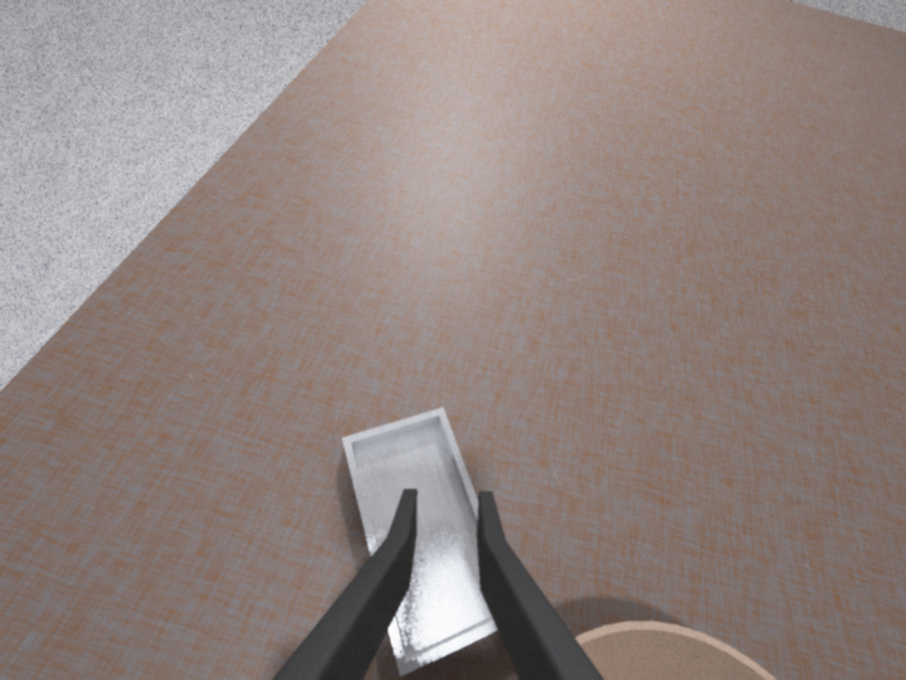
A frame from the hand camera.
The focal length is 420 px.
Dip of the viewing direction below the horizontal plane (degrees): 59
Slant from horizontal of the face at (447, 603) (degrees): 0
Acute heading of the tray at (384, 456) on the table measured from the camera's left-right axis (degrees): 70
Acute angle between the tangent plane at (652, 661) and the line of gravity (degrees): 35
